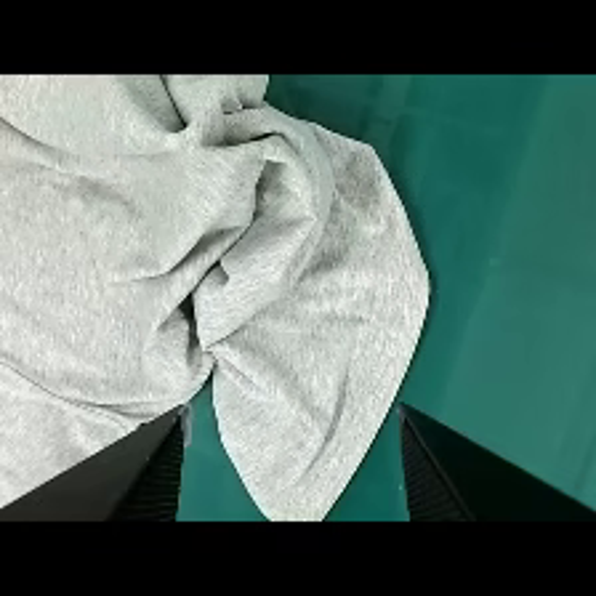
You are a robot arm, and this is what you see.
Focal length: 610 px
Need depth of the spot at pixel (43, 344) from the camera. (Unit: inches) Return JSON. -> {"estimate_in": 16.6}
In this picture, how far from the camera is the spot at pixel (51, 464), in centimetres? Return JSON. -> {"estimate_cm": 46.4}
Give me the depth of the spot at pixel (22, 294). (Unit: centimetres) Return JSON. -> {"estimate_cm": 41.3}
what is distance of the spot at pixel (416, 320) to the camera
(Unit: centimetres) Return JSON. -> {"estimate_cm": 39.4}
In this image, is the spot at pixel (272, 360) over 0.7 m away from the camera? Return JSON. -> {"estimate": false}
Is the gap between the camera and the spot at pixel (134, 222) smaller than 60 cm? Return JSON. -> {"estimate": true}
